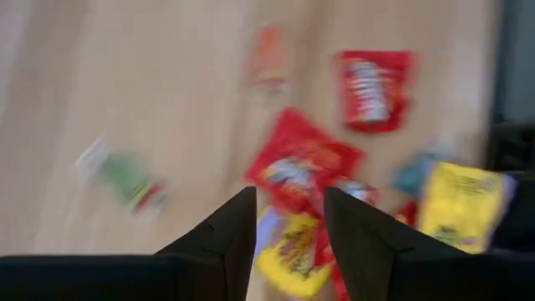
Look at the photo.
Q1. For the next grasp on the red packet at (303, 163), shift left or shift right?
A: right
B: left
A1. A: right

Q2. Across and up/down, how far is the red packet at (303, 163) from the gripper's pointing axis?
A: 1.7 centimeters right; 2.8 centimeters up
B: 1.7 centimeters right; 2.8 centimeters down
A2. B: 1.7 centimeters right; 2.8 centimeters down

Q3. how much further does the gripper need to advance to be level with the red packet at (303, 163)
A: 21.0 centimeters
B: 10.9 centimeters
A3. B: 10.9 centimeters

